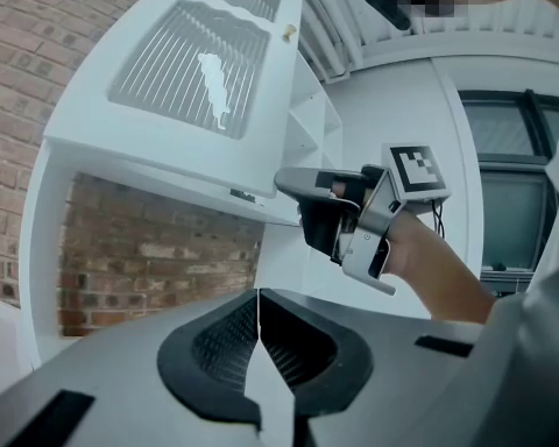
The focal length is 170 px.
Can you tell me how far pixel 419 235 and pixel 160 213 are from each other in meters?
0.60

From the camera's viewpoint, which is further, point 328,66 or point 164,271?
point 328,66

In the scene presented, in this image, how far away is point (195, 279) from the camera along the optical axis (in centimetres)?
61.2

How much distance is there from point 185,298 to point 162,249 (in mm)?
220

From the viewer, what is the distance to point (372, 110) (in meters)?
1.16

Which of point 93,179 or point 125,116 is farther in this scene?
point 93,179

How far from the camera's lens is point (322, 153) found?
2.228 feet

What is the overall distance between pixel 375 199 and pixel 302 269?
0.55m

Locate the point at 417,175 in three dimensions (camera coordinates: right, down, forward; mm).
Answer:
(134, -43, 146)

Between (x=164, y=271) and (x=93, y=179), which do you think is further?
(x=164, y=271)

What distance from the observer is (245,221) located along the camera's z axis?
0.80 meters

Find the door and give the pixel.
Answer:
[195, 73]

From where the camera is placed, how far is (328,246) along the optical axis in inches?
8.81

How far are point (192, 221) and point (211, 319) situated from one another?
0.58m

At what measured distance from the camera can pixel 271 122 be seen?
22.1 cm

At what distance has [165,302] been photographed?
519 millimetres

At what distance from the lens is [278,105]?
0.748 feet

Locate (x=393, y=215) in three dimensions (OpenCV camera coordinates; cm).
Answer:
(10.1, -0.5, 14.6)
